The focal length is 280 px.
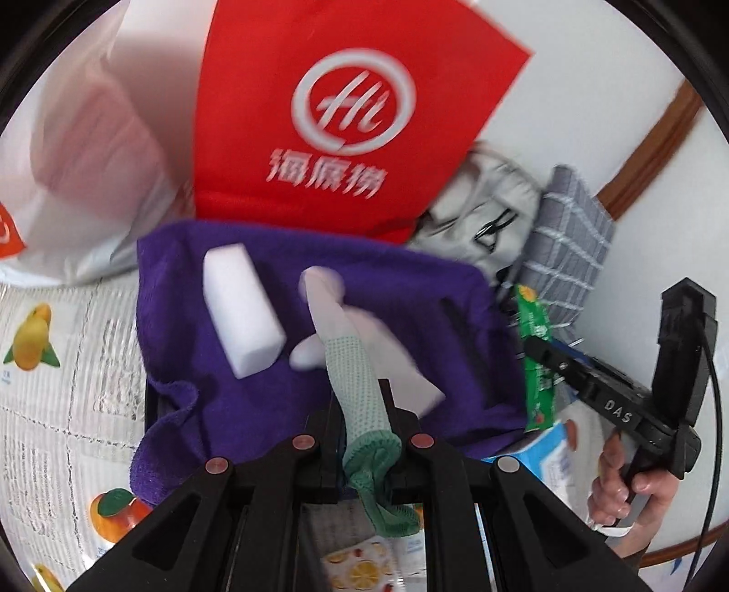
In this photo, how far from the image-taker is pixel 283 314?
0.743 ft

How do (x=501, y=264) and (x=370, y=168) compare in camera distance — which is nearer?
(x=370, y=168)

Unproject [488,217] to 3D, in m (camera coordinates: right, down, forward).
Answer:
(0.151, -0.117, 0.292)

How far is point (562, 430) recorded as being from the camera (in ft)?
0.70

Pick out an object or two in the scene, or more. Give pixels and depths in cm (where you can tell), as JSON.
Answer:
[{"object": "white sponge block", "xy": [239, 308], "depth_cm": 16.1}, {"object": "blue-white box", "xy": [547, 456], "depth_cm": 19.0}, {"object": "white plastic bag", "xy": [78, 160]}, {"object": "white glove", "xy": [351, 328]}, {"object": "packet", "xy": [541, 395], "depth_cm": 18.5}, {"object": "fruit-print cover", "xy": [50, 364]}]

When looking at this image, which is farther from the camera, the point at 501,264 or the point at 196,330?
the point at 501,264

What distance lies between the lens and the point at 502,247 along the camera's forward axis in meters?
0.31

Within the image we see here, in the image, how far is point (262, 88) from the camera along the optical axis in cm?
13.2

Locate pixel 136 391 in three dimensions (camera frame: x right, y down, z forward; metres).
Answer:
(-0.162, 0.055, 0.150)

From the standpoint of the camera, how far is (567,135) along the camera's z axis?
0.29 m

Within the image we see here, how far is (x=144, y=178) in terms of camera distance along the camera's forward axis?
0.15 meters

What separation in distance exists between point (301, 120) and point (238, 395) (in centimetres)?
20.1

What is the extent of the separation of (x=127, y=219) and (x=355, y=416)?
21.9 centimetres

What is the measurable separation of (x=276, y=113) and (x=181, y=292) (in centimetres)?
14.7

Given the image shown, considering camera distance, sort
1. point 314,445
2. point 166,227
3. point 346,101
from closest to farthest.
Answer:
point 314,445 < point 346,101 < point 166,227

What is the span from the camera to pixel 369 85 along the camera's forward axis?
0.14 meters

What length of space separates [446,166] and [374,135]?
0.249 ft

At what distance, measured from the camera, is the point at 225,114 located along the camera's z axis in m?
0.14
